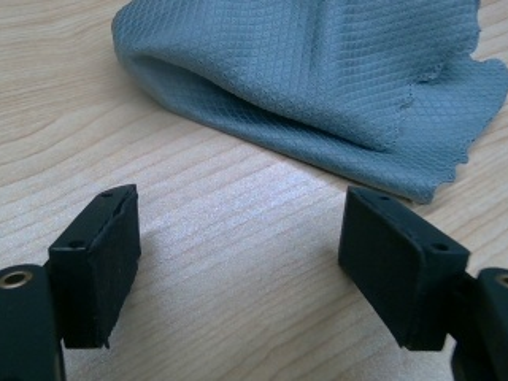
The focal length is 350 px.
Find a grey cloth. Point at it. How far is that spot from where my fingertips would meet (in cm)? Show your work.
Where the fingertips would meet: at (237, 213), depth ≈ 11.4 cm
Grey cloth: at (316, 78), depth ≈ 12.1 cm
Ahead = object depth − fingertip depth = 12.1 − 11.4 = 0.7 cm
Right of the fingertips ≈ 2.9 cm
Down from the fingertips ≈ -4.7 cm
Distance = √(ahead² + right² + down²) = √(0.7² + 2.9² + (-4.7)²) = 5.6 cm
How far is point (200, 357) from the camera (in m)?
0.09
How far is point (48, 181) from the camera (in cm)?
11.9
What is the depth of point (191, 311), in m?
0.10
